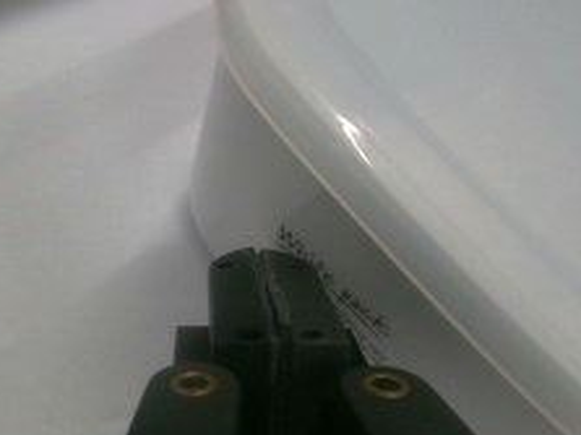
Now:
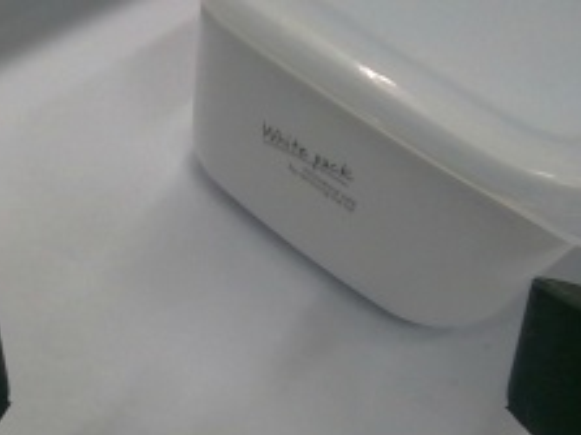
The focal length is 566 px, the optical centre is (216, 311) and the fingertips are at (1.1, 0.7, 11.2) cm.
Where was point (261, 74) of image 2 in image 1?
[287, 167]
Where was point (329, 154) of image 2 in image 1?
[363, 297]
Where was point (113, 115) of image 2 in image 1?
[95, 128]
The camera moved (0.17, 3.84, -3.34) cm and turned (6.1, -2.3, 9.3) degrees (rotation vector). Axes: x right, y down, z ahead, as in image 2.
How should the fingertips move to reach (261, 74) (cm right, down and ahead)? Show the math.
Match in image 1: (287, 167)
Lens distortion: small
With the camera's turn undone = (287, 167) rotated by (-6.1, 2.3, -9.3) degrees = (289, 218)
Parallax in y = 218 − 74 = 144 px
Pixels from centre = 218 − 311 = -93 px
Depth = (focal length × move down − pixels from centre × move ahead) ÷ parallax = (566 × 3.84 − (-93) × (-3.34)) ÷ 144 = (2173.44 − 310.62) ÷ 144 = 1862.82 ÷ 144 = 12.9 cm
Right of the camera = (x − centre x) × depth ÷ focal length = (261 − 216) × 12.9 ÷ 566 = 1.0 cm
Down from the camera = (y − centre y) × depth ÷ focal length = (74 − 311) × 12.9 ÷ 566 = -5.4 cm
From the fingertips = (right, down, depth) − fingertips = (1.0, -5.4, 12.9) − (1.1, 0.7, 11.2) = (-0.1, -6.1, 1.7) cm
Would the fingertips close on that exact spot? no
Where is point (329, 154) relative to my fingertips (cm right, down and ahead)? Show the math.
Match in image 1: (363, 297)
Lens distortion: small
With the camera's turn undone = (363, 297) rotated by (-6.1, 2.3, -9.3) degrees = (388, 332)
Parallax in y = 332 − 154 = 178 px
Pixels from centre = 332 − 311 = 21 px
Depth = (focal length × move down − pixels from centre × move ahead) ÷ parallax = (566 × 3.84 − 21 × (-3.34)) ÷ 178 = (2173.44 − (-70.14)) ÷ 178 = 2243.58 ÷ 178 = 12.6 cm
Right of the camera = (x − centre x) × depth ÷ focal length = (329 − 216) × 12.6 ÷ 566 = 2.5 cm
Down from the camera = (y − centre y) × depth ÷ focal length = (154 − 311) × 12.6 ÷ 566 = -3.5 cm
From the fingertips = (right, down, depth) − fingertips = (2.5, -3.5, 12.6) − (1.1, 0.7, 11.2) = (1.4, -4.2, 1.4) cm
Would the fingertips close on that exact spot? no
